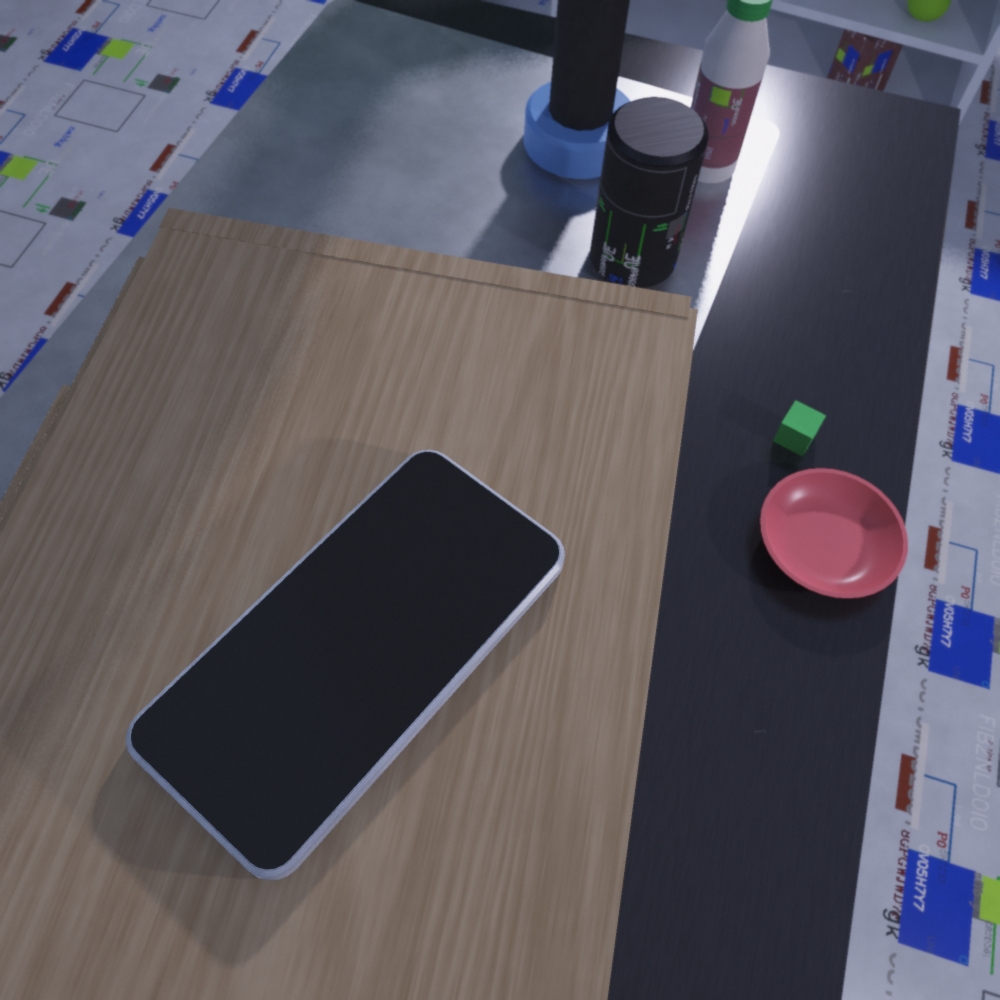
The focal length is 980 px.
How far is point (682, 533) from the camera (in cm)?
62.9
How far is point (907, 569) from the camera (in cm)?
144.1
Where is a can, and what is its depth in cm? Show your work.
Pixel: (646, 189)
Endpoints: (599, 183), (692, 199)
Size in the image = √((692 − 599)² + (199 − 183)²) = 94 px
Real size ≈ 6.3 cm
Distance = focal length × real size ÷ size in the image = 980 × 6.3 ÷ 94 = 65.7 cm
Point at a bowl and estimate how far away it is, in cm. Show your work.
Pixel: (834, 533)
Endpoints: (767, 496), (900, 569)
Size in the image = √((900 − 767)² + (569 − 496)²) = 152 px
Real size ≈ 9.1 cm
Distance = focal length × real size ÷ size in the image = 980 × 9.1 ÷ 152 = 58.7 cm
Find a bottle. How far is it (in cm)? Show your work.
Pixel: (731, 83)
Endpoints: (696, 81), (757, 96)
Size in the image = √((757 − 696)² + (96 − 81)²) = 63 px
Real size ≈ 4.6 cm
Distance = focal length × real size ÷ size in the image = 980 × 4.6 ÷ 63 = 71.6 cm
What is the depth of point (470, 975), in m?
0.278
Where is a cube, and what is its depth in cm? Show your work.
Pixel: (799, 428)
Endpoints: (787, 448), (809, 408)
Size in the image = √((809 − 787)² + (448 − 408)²) = 46 px
Real size ≈ 3.0 cm
Distance = focal length × real size ÷ size in the image = 980 × 3.0 ÷ 46 = 63.9 cm
